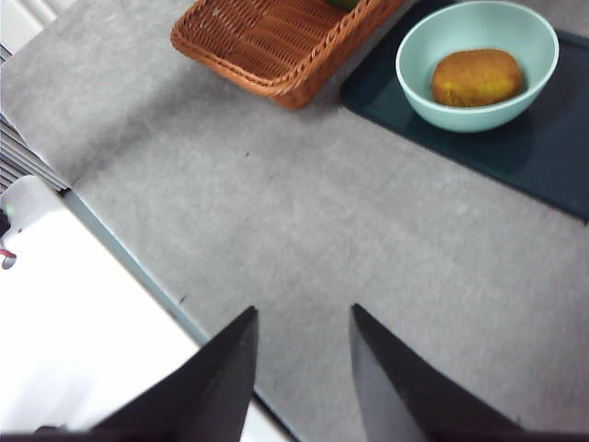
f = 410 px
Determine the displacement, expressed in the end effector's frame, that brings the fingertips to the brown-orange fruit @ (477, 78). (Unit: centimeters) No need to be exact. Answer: Move 14 cm to the right, 6 cm up and 25 cm forward.
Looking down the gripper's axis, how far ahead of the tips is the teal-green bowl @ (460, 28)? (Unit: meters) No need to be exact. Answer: 0.30 m along the approach axis.
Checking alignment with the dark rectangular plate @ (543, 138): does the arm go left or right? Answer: I'd say right.
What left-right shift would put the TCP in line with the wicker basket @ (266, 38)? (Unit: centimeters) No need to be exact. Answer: My estimate is 4 cm to the left.
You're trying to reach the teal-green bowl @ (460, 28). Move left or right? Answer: Confirmed: right.
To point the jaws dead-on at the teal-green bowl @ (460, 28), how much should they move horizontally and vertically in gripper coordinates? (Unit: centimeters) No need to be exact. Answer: To center the teal-green bowl @ (460, 28) on the tool axis, the gripper moves 14 cm to the right and 10 cm up.
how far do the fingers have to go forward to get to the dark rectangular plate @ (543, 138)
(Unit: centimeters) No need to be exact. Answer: Roughly 24 cm ahead of the tips.
